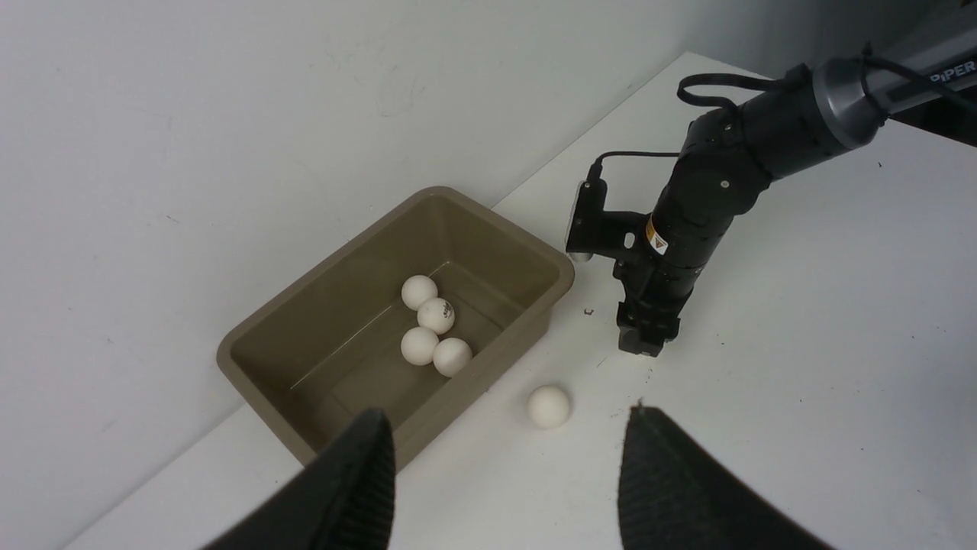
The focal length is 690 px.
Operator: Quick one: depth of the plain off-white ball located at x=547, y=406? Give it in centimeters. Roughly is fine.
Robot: Roughly 63 centimeters.
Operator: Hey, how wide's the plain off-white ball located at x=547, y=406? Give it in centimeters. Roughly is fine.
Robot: Roughly 4 centimeters.
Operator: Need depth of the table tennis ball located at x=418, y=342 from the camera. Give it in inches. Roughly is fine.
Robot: Roughly 27 inches.
